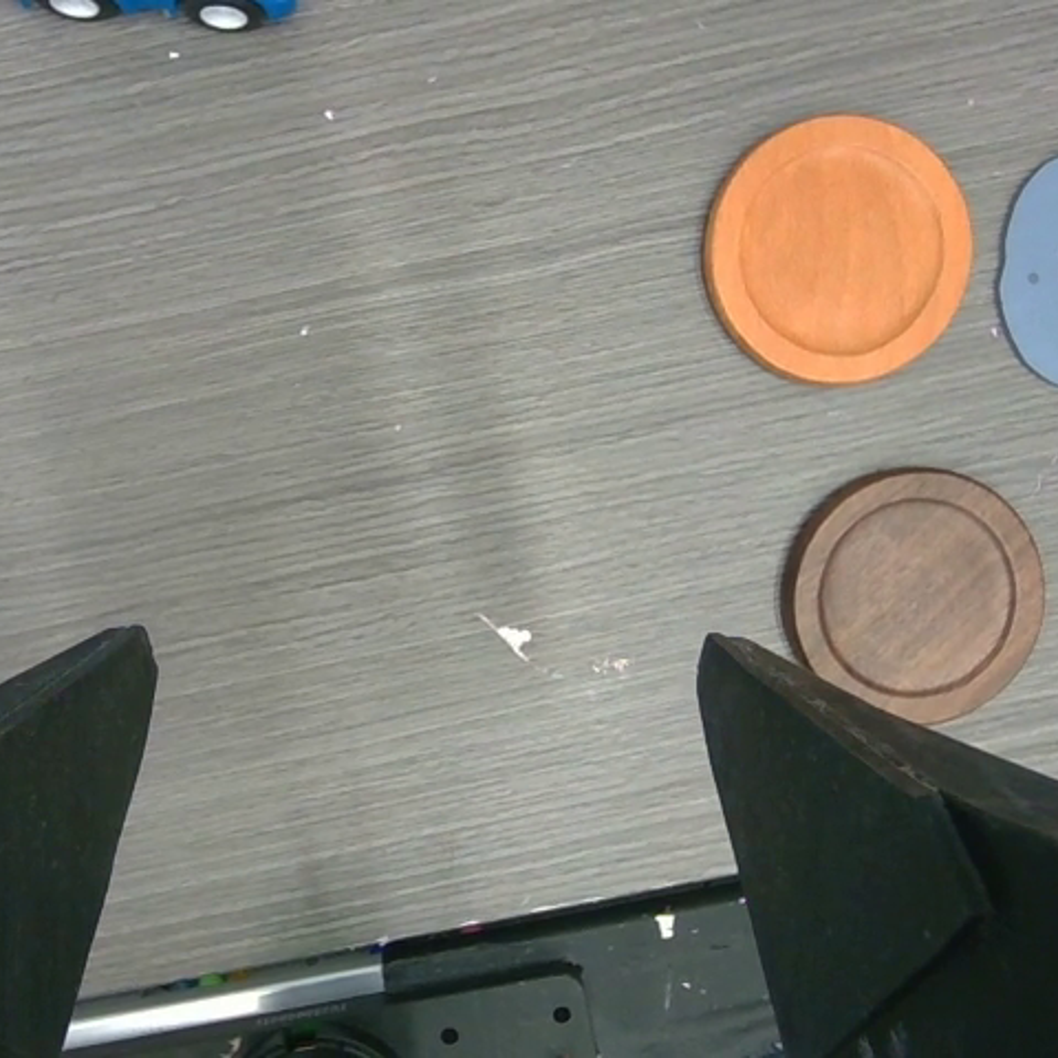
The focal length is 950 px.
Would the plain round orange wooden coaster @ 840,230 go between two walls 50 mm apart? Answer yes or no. No.
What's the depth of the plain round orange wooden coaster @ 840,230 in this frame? 319 mm.
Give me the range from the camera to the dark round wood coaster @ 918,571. 326 mm.
